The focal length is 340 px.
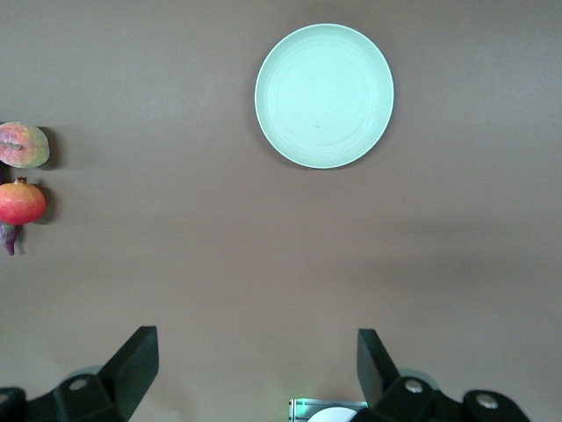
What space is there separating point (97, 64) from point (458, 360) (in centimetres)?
87.2

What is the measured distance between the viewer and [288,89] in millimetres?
570

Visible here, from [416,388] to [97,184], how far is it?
2.181 feet

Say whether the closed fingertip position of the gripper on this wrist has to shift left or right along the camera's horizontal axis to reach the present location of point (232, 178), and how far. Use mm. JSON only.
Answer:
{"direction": "left", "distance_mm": 81}

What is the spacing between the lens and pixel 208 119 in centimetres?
59.5

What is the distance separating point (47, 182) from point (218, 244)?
34.2 cm

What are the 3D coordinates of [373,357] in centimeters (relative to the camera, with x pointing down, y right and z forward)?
(5.2, 3.3, 12.2)

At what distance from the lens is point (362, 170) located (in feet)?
1.968

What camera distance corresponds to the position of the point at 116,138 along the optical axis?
0.611m

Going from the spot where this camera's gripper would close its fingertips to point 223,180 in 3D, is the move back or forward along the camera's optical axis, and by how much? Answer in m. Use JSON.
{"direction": "forward", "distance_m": 0.453}

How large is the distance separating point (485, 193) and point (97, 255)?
733 millimetres

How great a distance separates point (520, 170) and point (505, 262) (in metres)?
0.168

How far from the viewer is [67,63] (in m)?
0.587

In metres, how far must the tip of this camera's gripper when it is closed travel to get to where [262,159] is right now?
0.468

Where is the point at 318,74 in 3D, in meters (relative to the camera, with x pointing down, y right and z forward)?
(-0.229, 0.058, 0.564)

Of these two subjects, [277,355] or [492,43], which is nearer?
[492,43]

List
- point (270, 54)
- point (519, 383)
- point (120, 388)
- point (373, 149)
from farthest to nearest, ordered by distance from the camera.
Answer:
point (519, 383)
point (373, 149)
point (270, 54)
point (120, 388)

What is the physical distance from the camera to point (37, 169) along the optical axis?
2.068 ft

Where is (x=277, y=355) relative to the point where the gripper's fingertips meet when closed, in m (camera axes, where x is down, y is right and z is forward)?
(0.231, -0.002, 0.525)

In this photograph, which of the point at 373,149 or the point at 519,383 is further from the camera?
the point at 519,383

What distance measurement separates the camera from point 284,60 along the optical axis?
55.5 cm

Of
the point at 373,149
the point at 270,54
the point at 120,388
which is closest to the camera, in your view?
the point at 120,388

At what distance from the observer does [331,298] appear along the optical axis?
65.5 centimetres

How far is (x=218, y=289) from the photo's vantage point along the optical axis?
66.4 centimetres

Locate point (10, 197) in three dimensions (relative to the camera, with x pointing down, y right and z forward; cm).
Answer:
(-2.6, -46.7, 57.6)

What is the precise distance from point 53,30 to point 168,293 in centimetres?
50.8

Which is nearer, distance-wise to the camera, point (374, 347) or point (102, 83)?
point (374, 347)
